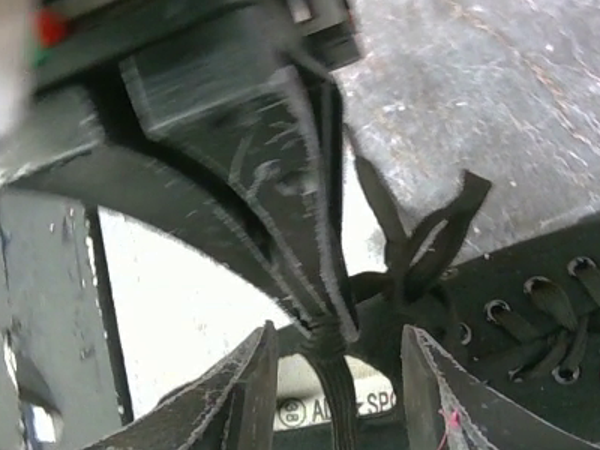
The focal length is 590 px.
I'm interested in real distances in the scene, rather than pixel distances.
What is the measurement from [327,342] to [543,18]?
18.3 centimetres

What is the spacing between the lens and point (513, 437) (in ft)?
0.254

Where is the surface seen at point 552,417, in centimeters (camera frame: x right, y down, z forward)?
(9.0, 6.9, 19.9)

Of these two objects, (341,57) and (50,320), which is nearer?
(341,57)

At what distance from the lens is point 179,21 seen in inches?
3.53

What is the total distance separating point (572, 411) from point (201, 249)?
14.4 centimetres

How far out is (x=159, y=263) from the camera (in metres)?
0.322

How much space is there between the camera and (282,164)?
0.119m

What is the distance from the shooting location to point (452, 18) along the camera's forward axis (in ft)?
0.918

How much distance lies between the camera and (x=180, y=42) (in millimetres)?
92

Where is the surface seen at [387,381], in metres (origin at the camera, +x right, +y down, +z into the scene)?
(0.032, 0.056, 0.206)

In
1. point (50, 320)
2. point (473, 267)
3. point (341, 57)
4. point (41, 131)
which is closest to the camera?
point (41, 131)

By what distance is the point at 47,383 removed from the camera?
0.334m

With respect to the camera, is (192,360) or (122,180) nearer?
(122,180)

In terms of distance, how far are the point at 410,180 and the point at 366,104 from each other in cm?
4.6

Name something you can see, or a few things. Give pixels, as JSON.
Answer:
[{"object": "lace", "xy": [345, 429]}]

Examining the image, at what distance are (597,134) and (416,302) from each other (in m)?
0.119

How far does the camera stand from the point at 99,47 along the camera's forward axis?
0.303 feet
